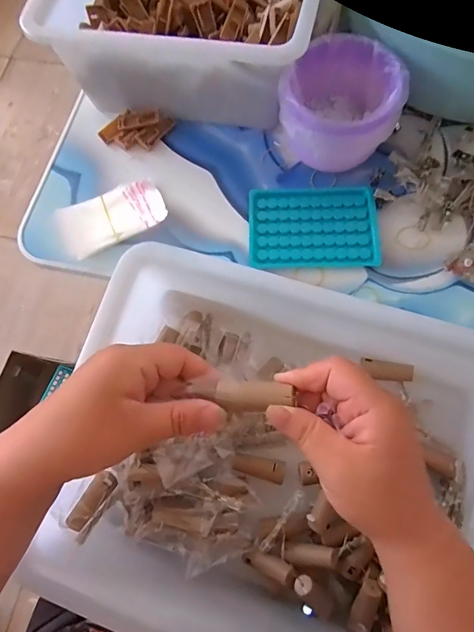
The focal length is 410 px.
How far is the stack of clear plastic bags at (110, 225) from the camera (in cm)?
44.8
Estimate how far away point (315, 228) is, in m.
0.430
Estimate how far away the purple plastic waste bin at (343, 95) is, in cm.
42.0
